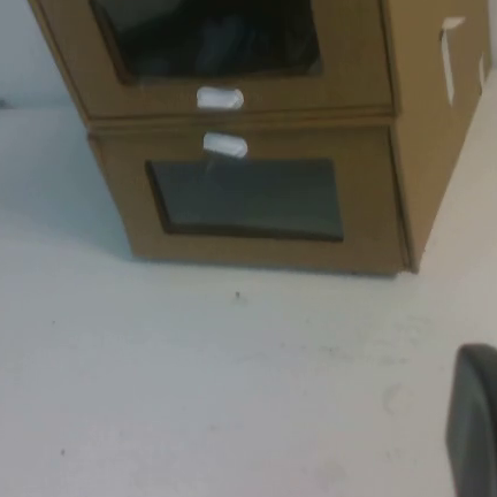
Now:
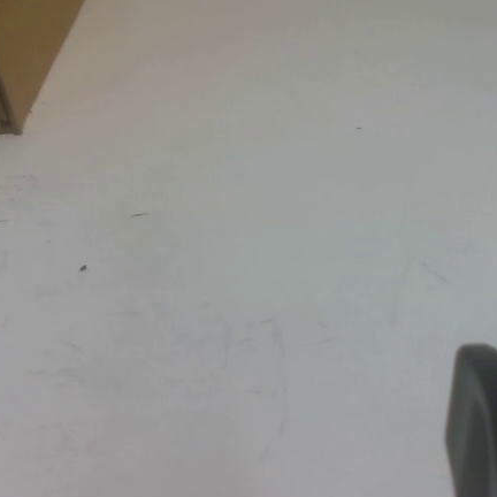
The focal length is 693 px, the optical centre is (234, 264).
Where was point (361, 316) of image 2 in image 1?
out of view
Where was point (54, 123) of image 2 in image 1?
[445, 267]
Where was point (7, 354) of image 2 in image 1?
[417, 487]
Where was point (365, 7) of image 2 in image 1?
out of view
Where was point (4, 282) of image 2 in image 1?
[410, 419]
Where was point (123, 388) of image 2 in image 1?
out of view
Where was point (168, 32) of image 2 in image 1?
out of view
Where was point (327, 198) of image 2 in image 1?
out of view
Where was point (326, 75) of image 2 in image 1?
out of view
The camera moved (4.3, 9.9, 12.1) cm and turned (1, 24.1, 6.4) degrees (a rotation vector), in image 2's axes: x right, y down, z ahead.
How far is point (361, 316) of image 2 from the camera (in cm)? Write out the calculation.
Match in image 1: out of view, so can't triangulate
Depth ≈ 30.6 cm
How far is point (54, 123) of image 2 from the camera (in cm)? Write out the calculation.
Match in image 1: (445, 267)
Lens distortion: small
With the camera's turn undone = (445, 267) rotated by (-1, -24.1, -6.4) degrees = (147, 272)
Parallax in y = 272 - 123 = 149 px
Pixels from centre = 272 - 264 = 8 px
Depth = (focal length × move down - pixels from centre × move ahead) / parallax = (693 × 9.9 - 8 × 12.1) / 149 = (6860.7 - 96.8) / 149 = 6763.9 / 149 = 45.4 cm
